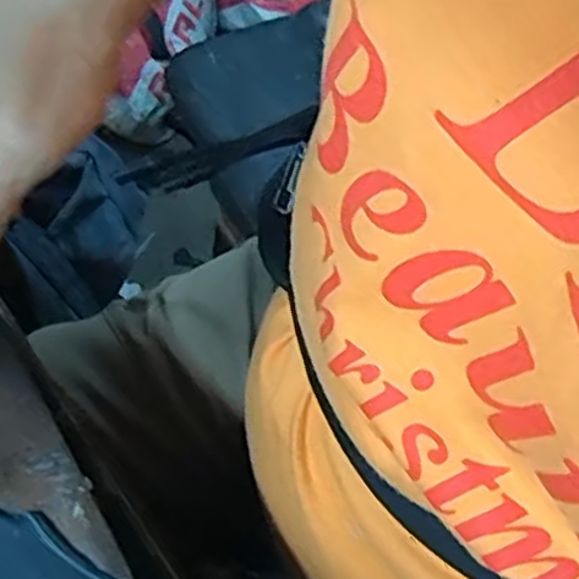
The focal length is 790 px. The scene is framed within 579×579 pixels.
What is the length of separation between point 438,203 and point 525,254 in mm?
26

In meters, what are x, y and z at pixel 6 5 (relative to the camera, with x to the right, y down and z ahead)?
(-0.088, -0.087, 0.265)

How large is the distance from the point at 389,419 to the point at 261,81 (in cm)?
53.3

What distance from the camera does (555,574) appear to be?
0.208 meters

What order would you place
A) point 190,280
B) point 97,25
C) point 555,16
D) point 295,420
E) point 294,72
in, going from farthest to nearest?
point 294,72, point 190,280, point 295,420, point 97,25, point 555,16

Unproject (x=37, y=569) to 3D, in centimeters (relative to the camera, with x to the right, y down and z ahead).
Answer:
(-8.4, 9.3, 25.3)

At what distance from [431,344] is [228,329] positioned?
21.9cm

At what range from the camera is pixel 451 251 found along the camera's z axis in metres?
0.208

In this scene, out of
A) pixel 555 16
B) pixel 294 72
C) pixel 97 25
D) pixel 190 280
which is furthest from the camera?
pixel 294 72

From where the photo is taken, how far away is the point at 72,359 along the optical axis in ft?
1.374

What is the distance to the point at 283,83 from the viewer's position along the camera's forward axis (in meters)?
0.718

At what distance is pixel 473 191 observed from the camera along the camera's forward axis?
198 millimetres

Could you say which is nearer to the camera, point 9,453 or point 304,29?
point 9,453

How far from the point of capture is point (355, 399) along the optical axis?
0.775 feet

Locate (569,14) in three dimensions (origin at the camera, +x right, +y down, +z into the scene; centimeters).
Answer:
(5.8, -5.6, 17.3)

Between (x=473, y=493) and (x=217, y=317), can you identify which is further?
(x=217, y=317)

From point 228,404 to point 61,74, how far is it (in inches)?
7.71

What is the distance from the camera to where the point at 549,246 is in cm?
18.6

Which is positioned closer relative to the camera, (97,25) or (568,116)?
(568,116)

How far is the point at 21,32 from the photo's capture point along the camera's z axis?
0.259 m

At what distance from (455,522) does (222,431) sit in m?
0.197

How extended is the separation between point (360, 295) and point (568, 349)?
0.068m

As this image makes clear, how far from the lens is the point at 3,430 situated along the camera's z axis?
28.3 centimetres
